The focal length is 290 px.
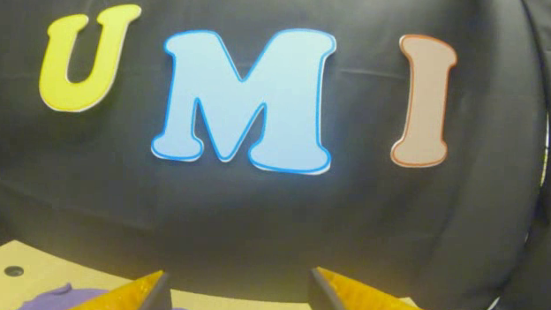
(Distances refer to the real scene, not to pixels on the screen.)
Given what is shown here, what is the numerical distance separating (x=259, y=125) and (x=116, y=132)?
30.3 cm

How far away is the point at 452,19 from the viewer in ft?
1.61

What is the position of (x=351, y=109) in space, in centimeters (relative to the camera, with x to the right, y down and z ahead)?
(14.2, -9.3, 50.3)

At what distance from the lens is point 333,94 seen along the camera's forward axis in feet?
1.64

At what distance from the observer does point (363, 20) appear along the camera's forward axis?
49.6 cm

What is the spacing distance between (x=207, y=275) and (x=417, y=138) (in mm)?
536

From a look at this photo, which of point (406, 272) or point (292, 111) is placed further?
point (406, 272)

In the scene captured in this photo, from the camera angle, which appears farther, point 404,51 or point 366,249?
point 366,249

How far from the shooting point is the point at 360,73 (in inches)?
19.60

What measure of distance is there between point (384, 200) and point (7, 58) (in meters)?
1.12

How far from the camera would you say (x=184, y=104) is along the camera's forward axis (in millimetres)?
515

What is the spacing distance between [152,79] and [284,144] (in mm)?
309

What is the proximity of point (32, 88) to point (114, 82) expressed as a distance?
28.9 centimetres

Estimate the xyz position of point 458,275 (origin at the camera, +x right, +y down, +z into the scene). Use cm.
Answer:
(46.3, 33.0, 52.6)

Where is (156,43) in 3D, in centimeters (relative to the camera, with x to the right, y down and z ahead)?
(-24.6, -27.1, 52.1)

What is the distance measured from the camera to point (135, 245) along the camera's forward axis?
1.735 feet

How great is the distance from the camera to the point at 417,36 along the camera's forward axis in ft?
1.60

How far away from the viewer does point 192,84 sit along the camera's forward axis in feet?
1.68

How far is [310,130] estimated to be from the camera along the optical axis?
0.50 meters

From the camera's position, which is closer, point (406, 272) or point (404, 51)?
point (404, 51)

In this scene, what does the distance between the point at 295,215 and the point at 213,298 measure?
0.28 meters
